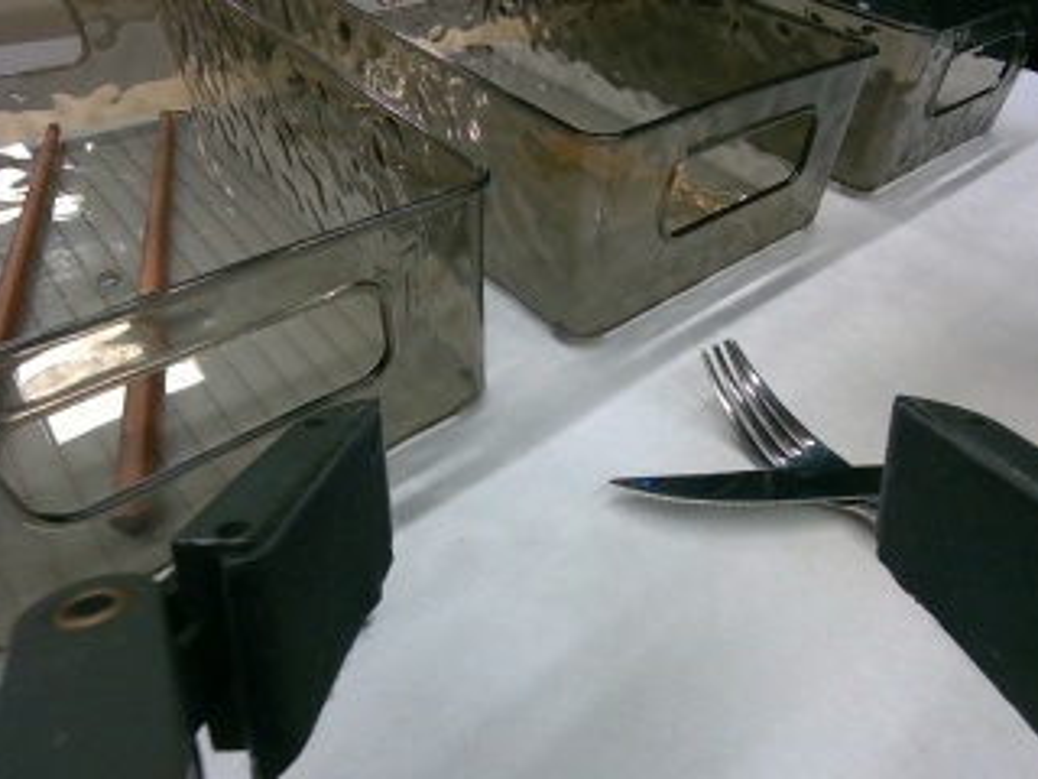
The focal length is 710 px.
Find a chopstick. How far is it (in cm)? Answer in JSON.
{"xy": [137, 452], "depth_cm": 18.6}
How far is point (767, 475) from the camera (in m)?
0.203
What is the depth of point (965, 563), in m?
0.081
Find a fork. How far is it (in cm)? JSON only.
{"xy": [780, 439], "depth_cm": 21.7}
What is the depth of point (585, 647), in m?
0.168
